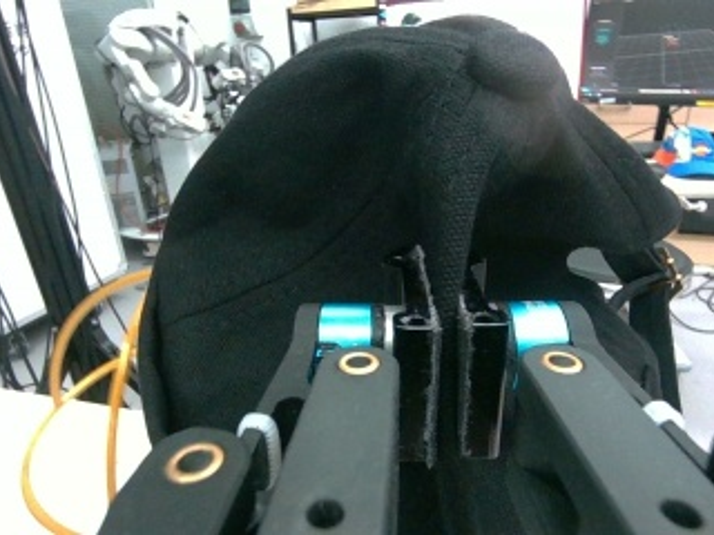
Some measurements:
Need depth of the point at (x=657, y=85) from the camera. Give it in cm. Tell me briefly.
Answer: About 146 cm.
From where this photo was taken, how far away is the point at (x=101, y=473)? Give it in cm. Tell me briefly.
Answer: The camera is 45 cm from the point at (x=101, y=473).
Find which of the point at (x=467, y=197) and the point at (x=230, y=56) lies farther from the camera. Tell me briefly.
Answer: Probably the point at (x=230, y=56).
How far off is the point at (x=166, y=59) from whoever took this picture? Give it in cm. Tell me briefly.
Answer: That's 260 cm.
